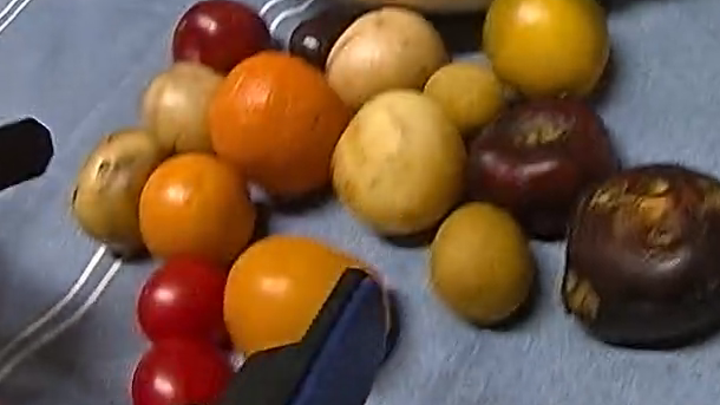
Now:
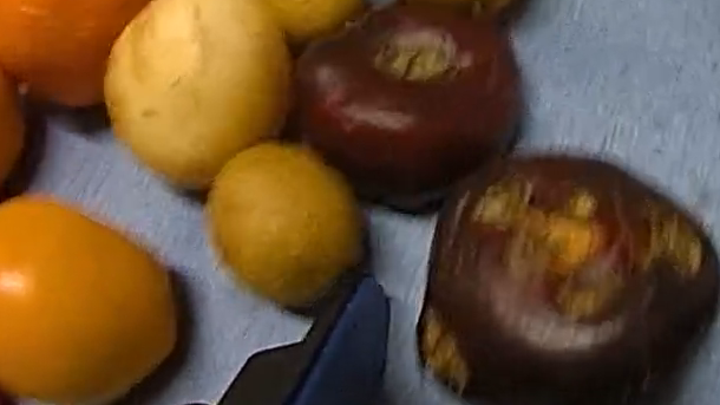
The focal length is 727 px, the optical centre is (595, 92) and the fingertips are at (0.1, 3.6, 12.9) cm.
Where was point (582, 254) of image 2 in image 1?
[661, 213]
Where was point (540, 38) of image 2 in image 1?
[622, 110]
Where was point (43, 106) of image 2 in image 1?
[266, 199]
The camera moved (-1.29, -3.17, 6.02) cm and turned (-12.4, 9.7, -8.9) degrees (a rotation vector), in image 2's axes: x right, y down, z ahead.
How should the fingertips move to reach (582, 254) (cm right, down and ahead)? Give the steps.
Same point in image 1: (661, 213)
Lens distortion: small
Without the rotation = (661, 213) rotated by (12.4, -9.7, 8.9) degrees = (530, 54)
Shift in y = 54 - 254 = -200 px
Pixels from centre = 54 - 92 = -38 px
Depth = (focal length × move down - pixels from centre × move ahead) / shift = (727 × (-3.17) - (-38) × 6.02) / (-200) = (-2304.59 - (-228.76)) / (-200) = -2075.83 / (-200) = 10.4 cm
Right of the camera = (x - centre x) × depth / focal length = (582 - 595) × 10.4 / 727 = -0.2 cm
Down from the camera = (y - centre y) × depth / focal length = (254 - 92) × 10.4 / 727 = 2.3 cm
From the fingertips = (right, down, depth) - fingertips = (-0.2, 2.3, 10.4) - (0.1, 3.6, 12.9) = (-0.3, -1.3, -2.5) cm
Would the fingertips close on that exact spot? no
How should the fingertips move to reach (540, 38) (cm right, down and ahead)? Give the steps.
Same point in image 1: (622, 110)
Lens distortion: small
Without the rotation = (622, 110) rotated by (12.4, -9.7, 8.9) degrees = (507, -55)
Shift in y = -55 - 38 = -93 px
Pixels from centre = -55 - 92 = -147 px
Depth = (focal length × move down - pixels from centre × move ahead) / shift = (727 × (-3.17) - (-147) × 6.02) / (-93) = (-2304.59 - (-884.94)) / (-93) = -1419.65 / (-93) = 15.3 cm
Right of the camera = (x - centre x) × depth / focal length = (540 - 595) × 15.3 / 727 = -1.2 cm
Down from the camera = (y - centre y) × depth / focal length = (38 - 92) × 15.3 / 727 = -1.1 cm
From the fingertips = (right, down, depth) - fingertips = (-1.2, -1.1, 15.3) - (0.1, 3.6, 12.9) = (-1.3, -4.7, 2.4) cm
Would the fingertips close on that exact spot? no
